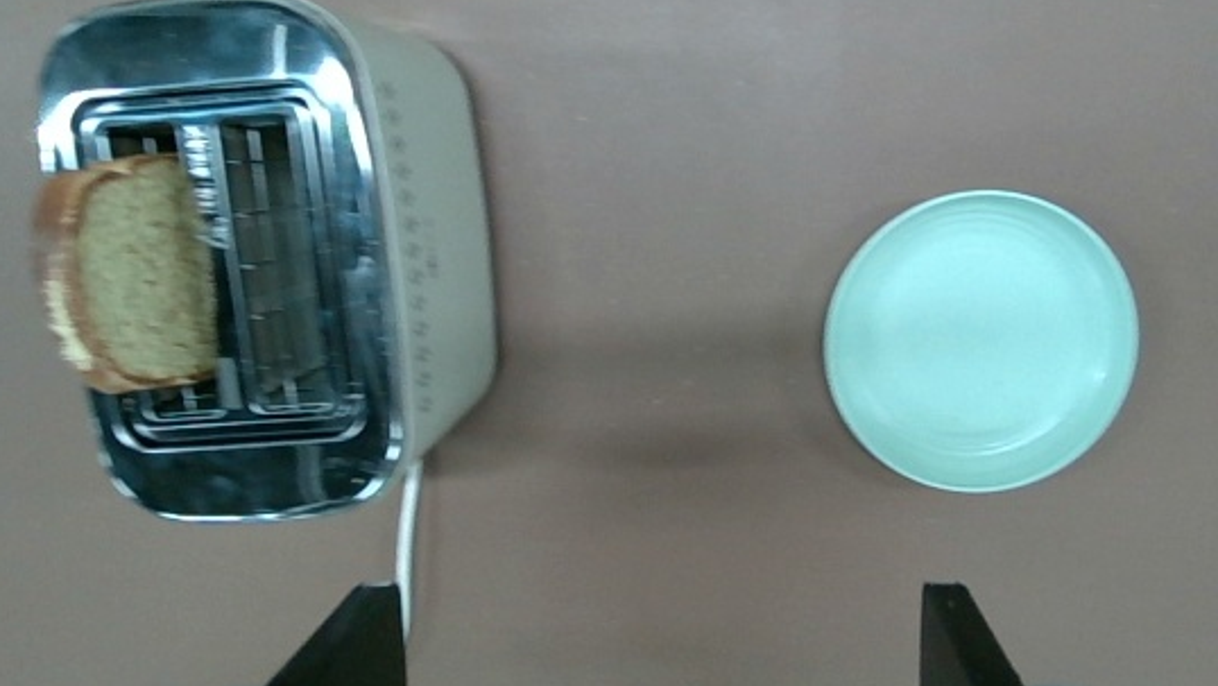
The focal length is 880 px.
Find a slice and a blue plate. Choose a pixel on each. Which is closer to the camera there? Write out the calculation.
Slice: at (127, 272), depth ≈ 38.5 cm
Blue plate: at (981, 333), depth ≈ 58.0 cm
Compare the depths: 38.5 < 58.0
Answer: slice
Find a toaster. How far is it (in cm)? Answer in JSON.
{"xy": [318, 125], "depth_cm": 39.3}
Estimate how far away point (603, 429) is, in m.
0.600
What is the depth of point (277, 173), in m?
0.444
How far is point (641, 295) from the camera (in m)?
0.587
